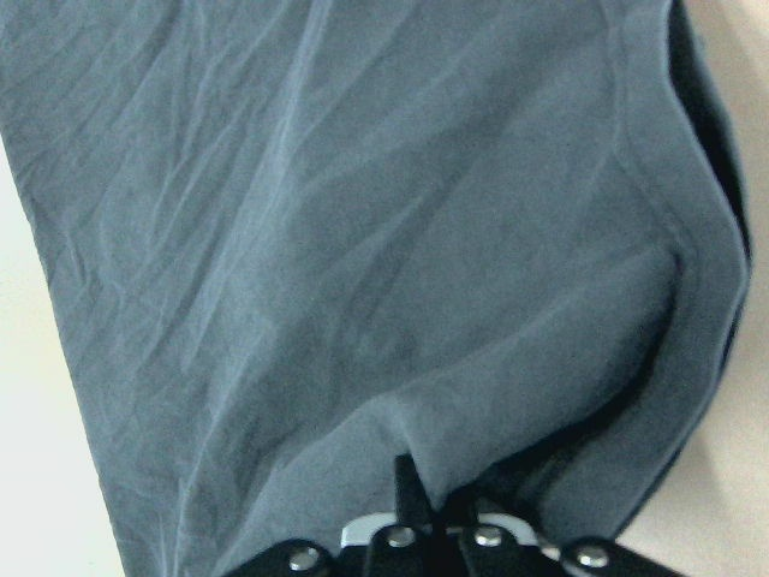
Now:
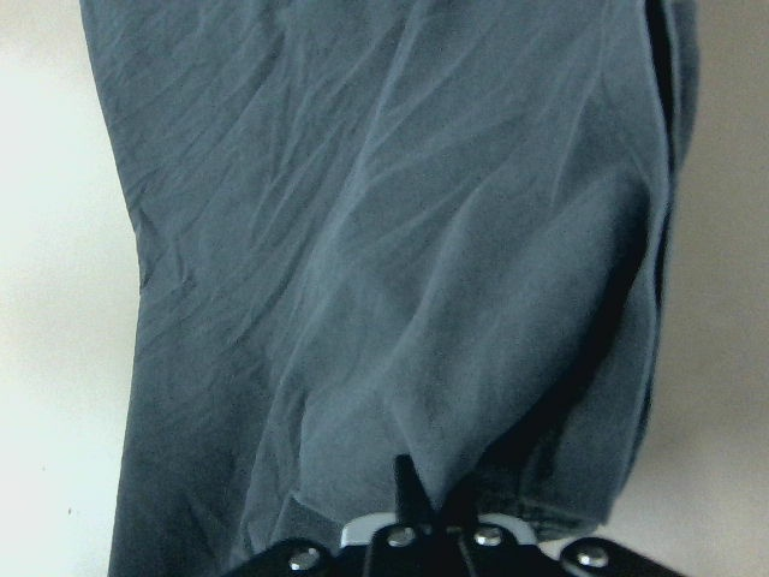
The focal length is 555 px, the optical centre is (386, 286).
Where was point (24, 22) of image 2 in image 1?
out of view
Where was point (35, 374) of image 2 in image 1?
out of view
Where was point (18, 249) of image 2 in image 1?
out of view
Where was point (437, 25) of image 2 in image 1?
out of view
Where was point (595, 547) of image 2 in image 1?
on the gripper
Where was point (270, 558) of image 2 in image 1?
on the gripper
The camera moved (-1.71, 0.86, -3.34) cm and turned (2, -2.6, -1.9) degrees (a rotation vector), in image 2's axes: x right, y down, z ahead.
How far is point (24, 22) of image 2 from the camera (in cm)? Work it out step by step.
In image 1: out of view, so can't triangulate
Depth ~ 49.6 cm
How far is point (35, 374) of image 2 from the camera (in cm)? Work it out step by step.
In image 1: out of view, so can't triangulate
Depth ~ 43.5 cm
